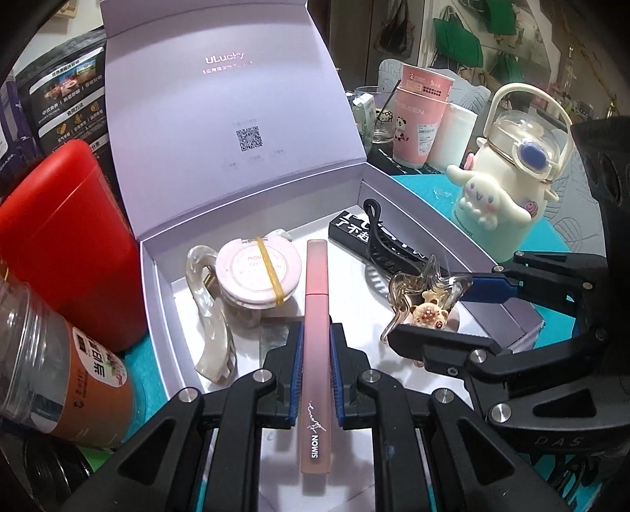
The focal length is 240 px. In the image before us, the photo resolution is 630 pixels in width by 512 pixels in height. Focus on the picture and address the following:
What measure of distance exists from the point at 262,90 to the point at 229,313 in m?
0.18

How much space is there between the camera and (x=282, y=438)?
12.0cm

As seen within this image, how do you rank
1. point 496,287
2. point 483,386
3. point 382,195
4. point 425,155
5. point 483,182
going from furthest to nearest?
point 425,155 → point 382,195 → point 483,182 → point 496,287 → point 483,386

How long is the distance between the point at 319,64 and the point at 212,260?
0.21 metres

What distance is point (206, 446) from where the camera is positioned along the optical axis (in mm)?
56

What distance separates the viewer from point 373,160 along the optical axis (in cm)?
36.9

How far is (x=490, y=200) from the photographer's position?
0.16 m

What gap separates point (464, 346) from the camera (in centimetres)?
8.3

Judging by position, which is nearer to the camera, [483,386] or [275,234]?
[483,386]

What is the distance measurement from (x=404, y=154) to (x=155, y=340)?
0.41 m

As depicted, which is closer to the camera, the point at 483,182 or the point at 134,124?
the point at 134,124

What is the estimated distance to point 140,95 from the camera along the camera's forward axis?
0.12 m

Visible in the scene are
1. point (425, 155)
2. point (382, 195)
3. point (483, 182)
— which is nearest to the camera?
point (483, 182)

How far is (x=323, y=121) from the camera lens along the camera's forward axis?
0.19m

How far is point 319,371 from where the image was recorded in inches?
4.00

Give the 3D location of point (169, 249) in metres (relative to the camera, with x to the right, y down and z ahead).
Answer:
(-0.113, -0.013, 0.166)

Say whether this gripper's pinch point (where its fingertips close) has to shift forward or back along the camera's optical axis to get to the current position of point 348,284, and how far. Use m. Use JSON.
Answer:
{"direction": "forward", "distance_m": 0.065}

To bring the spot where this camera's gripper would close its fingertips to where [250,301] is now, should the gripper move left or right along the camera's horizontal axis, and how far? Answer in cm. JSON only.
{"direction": "left", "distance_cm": 3.6}

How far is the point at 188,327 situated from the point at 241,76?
213 millimetres

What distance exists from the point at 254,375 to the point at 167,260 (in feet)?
0.46

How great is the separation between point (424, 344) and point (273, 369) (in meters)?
0.07

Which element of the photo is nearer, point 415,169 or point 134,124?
point 134,124

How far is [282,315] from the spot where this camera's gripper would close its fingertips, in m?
0.05

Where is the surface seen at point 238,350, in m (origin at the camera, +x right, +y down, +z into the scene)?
(-0.053, 0.059, 0.156)

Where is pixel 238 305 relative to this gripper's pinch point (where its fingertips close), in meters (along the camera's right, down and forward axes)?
(-0.044, -0.012, 0.006)

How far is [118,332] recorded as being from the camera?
13.1cm

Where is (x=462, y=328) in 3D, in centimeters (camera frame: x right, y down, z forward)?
(12.3, 5.2, 16.8)
